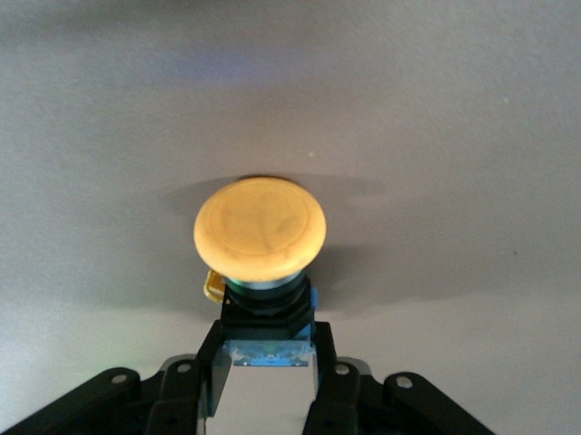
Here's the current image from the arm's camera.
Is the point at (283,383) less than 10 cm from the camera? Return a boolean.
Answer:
false
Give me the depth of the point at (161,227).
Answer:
It's roughly 13.0 cm from the lens.
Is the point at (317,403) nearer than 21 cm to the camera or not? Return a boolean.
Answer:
true
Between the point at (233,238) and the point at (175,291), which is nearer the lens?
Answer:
That's the point at (233,238).
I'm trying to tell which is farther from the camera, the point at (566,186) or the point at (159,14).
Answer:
The point at (566,186) is deeper.
